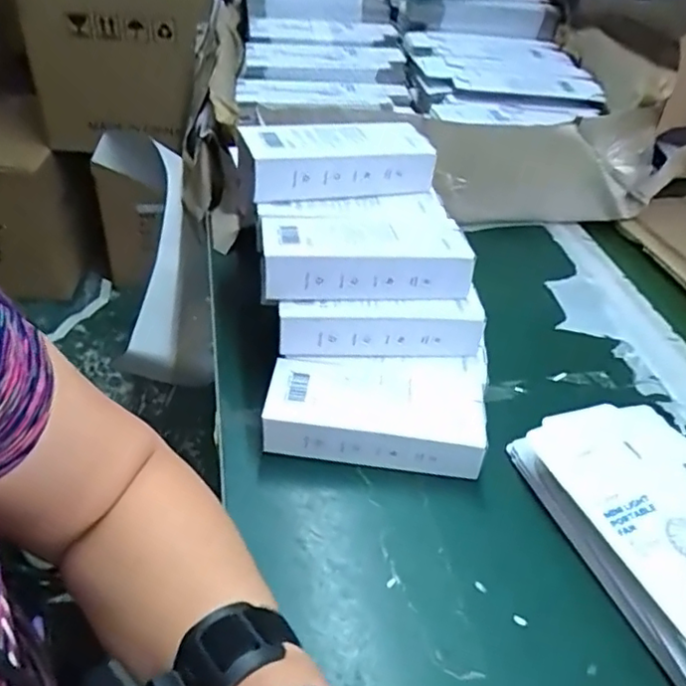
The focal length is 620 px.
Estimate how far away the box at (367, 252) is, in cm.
49.8
